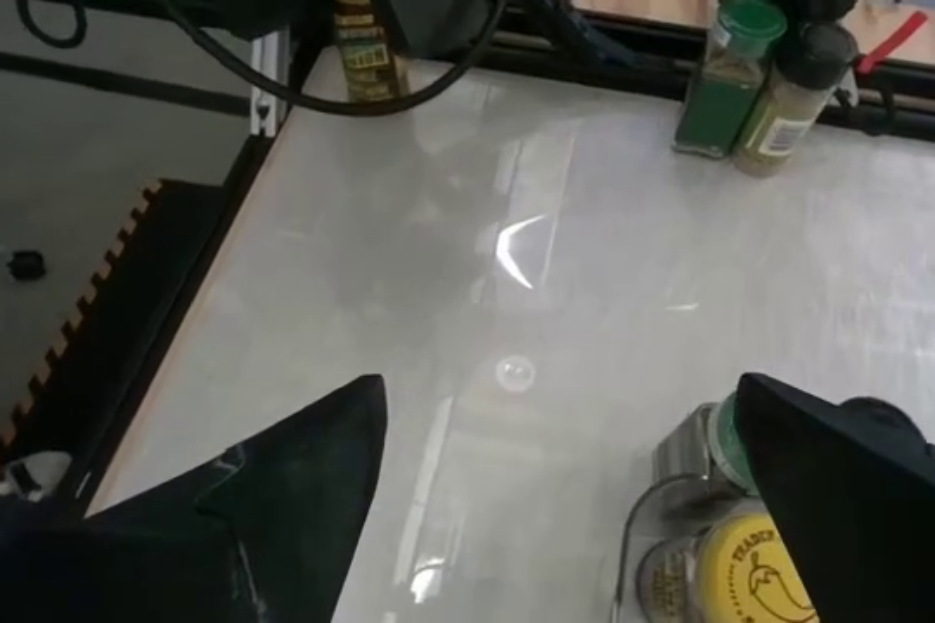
Measured at the fingertips, my distance to the green-lidded jar at (750, 26) is 33.8 cm.
The arm's lateral step to align the jaws with the yellow lid at (754, 590) is 7.0 cm to the right.
The camera is separated from the yellow lid at (754, 590) by 19.5 cm.
Pointing the TCP at the yellow lid at (754, 590) means moving it in the image down.
